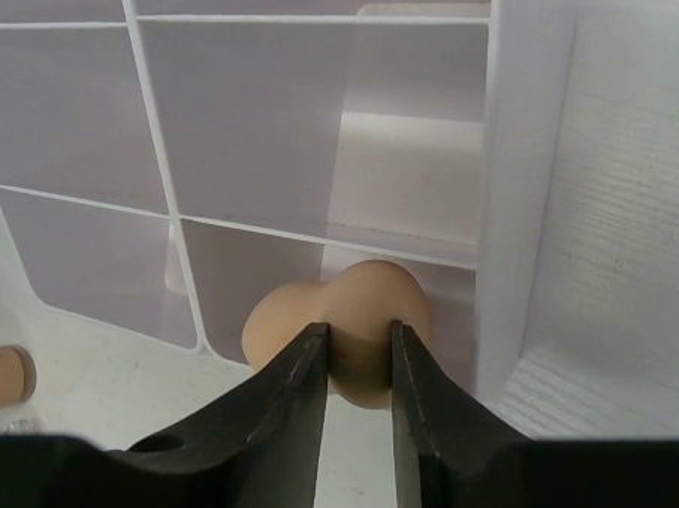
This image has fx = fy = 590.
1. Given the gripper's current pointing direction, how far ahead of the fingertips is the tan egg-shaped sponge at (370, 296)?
Approx. 0.009 m.
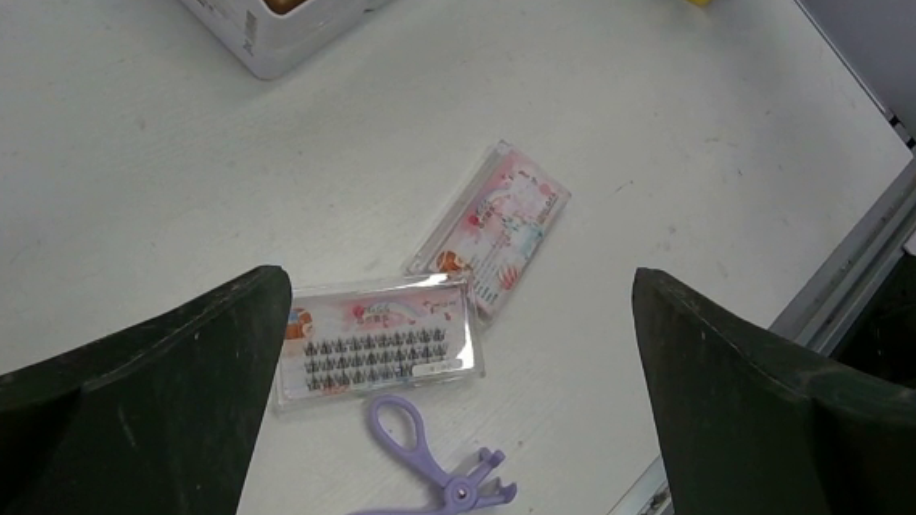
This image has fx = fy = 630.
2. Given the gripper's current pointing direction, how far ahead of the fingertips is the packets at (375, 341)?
Approx. 0.088 m.
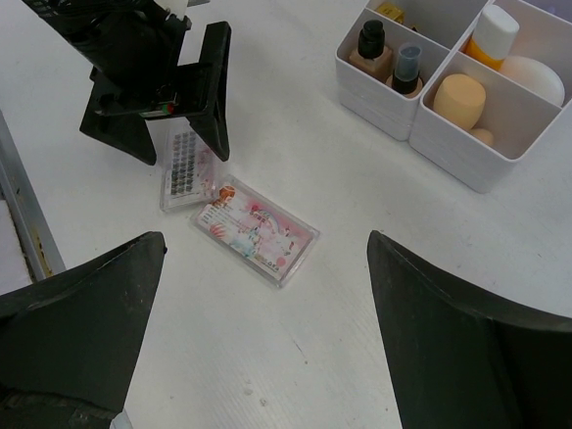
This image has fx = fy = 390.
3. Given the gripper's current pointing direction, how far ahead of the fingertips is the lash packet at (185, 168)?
Approx. 0.205 m.
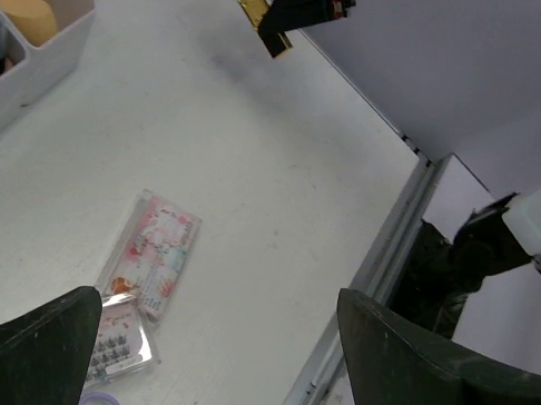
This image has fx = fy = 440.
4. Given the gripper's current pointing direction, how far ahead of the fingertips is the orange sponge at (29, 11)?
Approx. 0.275 m.
